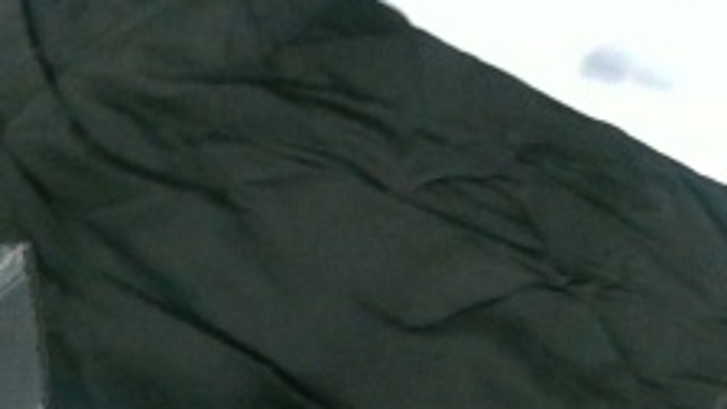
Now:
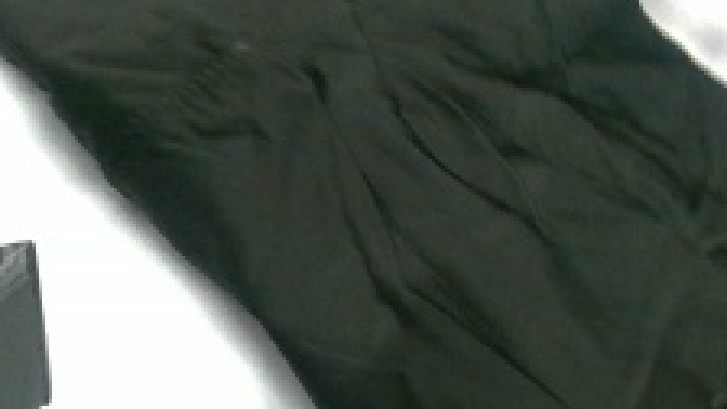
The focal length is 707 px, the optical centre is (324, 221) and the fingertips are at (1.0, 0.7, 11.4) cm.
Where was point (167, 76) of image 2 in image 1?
out of view
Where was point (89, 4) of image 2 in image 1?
out of view
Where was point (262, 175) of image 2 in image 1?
out of view
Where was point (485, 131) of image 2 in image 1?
[176, 128]
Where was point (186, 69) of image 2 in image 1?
out of view
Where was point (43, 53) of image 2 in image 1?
out of view
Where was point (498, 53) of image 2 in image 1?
[204, 57]
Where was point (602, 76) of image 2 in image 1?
[318, 55]
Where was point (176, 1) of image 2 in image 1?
out of view
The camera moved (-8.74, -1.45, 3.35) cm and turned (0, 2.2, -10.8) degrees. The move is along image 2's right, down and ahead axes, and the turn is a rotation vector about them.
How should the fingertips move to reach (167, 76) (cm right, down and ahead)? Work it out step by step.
Same point in image 1: out of view, so can't triangulate
Depth by eye ≈ 15.3 cm
Right of the camera = (x - centre x) · depth / focal length = (167 - 324) · 15.3 / 707 = -3.4 cm
Down from the camera = (y - centre y) · depth / focal length = (76 - 221) · 15.3 / 707 = -3.1 cm
Offset = (right, down, depth) - fingertips = (-3.4, -3.1, 15.3) - (1.0, 0.7, 11.4) = (-4.4, -3.8, 3.9) cm
Is that point where the fingertips would close? no
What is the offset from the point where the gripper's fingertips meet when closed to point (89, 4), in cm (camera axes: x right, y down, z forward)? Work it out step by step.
Same point in image 1: out of view, so can't triangulate
Depth by eye ≈ 15.7 cm
Right of the camera = (x - centre x) · depth / focal length = (89 - 324) · 15.7 / 707 = -5.2 cm
Down from the camera = (y - centre y) · depth / focal length = (4 - 221) · 15.7 / 707 = -4.8 cm
Offset = (right, down, depth) - fingertips = (-5.2, -4.8, 15.7) - (1.0, 0.7, 11.4) = (-6.2, -5.5, 4.3) cm
Is that point where the fingertips would close? no
